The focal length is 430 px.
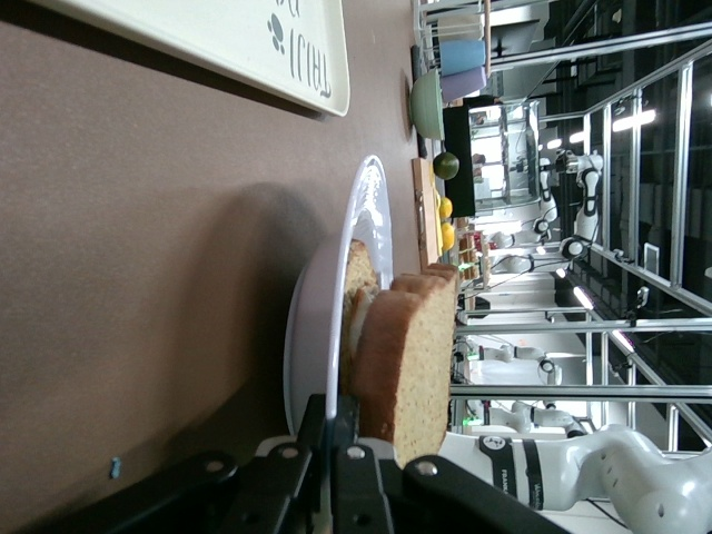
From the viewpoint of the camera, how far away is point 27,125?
97mm

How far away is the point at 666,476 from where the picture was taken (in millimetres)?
602

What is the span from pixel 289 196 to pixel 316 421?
0.445 feet

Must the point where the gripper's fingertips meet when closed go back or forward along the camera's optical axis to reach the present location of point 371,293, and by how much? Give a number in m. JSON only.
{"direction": "forward", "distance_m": 0.032}

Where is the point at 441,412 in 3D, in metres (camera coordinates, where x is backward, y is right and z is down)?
(-0.227, 0.043, 0.074)

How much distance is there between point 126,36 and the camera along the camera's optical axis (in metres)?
0.123

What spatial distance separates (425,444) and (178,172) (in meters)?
0.158

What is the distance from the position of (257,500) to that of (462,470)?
0.052m

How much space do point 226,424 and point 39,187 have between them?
104 millimetres

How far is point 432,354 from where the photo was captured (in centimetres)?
20.3

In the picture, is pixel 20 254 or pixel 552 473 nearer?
pixel 20 254

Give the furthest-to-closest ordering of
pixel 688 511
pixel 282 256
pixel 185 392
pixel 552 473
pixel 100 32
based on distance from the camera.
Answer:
pixel 552 473
pixel 688 511
pixel 282 256
pixel 185 392
pixel 100 32

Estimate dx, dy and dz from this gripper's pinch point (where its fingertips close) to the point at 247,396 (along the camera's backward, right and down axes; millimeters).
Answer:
(-16, -37, -10)

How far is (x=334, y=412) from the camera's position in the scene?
144mm

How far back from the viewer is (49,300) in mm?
100

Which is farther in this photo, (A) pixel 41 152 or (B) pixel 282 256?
(B) pixel 282 256

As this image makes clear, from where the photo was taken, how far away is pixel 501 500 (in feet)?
0.328

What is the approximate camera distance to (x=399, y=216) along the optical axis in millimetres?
633

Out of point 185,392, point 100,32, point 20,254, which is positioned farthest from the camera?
point 185,392

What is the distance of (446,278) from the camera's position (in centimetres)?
22.3

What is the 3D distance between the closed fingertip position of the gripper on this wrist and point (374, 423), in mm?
19

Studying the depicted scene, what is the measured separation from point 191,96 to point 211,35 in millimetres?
32

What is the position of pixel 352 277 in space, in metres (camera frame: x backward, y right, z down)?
(-0.188, -0.003, 0.002)

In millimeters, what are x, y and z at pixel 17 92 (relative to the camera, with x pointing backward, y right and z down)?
(-96, -76, -40)

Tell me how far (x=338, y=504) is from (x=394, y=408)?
0.068 metres

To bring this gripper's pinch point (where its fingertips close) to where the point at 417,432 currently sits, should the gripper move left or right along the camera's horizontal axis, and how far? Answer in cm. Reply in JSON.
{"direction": "right", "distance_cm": 3.6}

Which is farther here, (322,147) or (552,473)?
(552,473)
